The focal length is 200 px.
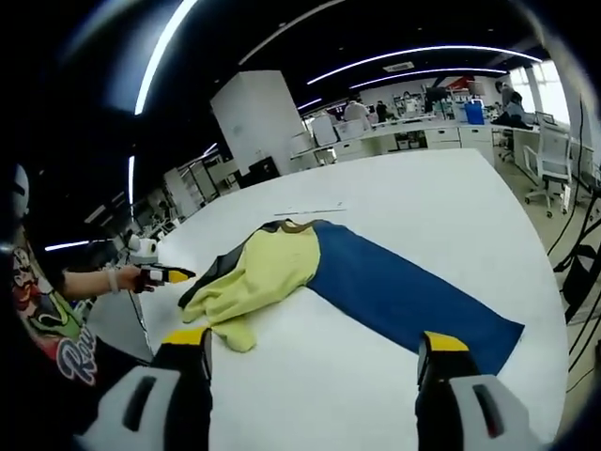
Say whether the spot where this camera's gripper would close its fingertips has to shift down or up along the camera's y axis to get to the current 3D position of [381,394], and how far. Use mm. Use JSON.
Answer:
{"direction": "down", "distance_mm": 93}

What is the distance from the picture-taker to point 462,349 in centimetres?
7.0

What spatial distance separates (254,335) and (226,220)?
0.786 m

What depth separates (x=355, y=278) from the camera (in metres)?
0.284

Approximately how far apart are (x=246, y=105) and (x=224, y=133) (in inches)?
29.52

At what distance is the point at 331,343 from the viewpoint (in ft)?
0.702

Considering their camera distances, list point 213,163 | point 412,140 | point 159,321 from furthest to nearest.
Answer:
point 213,163, point 412,140, point 159,321

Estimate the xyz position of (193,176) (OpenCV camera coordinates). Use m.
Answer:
(-3.636, -1.965, 5.087)

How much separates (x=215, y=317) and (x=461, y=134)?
232.5 cm

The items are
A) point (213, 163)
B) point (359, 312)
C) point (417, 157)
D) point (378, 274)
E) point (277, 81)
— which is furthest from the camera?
point (213, 163)

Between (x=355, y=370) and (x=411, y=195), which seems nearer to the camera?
(x=355, y=370)

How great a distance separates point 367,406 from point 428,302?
140 millimetres

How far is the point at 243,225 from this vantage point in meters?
0.723

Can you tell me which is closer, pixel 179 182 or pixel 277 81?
pixel 277 81

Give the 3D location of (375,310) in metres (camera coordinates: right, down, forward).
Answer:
(0.078, 0.088, 0.227)

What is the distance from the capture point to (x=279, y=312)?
0.288 m

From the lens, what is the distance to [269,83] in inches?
100.38

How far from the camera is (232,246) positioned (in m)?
0.590

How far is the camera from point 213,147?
5.006 m

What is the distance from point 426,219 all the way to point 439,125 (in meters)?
2.158

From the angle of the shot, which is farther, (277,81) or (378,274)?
(277,81)

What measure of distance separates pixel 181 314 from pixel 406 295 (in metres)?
0.463

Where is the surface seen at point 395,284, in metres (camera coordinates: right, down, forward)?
(0.114, 0.060, 0.249)

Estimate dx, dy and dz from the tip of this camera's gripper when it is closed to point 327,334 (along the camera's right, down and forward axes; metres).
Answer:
(0.007, 0.062, 0.099)

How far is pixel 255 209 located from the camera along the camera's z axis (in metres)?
0.851

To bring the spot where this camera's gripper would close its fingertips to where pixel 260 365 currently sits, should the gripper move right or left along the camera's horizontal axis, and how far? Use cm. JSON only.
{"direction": "left", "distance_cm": 7.8}

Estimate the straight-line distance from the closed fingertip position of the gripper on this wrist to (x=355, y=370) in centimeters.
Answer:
10.0
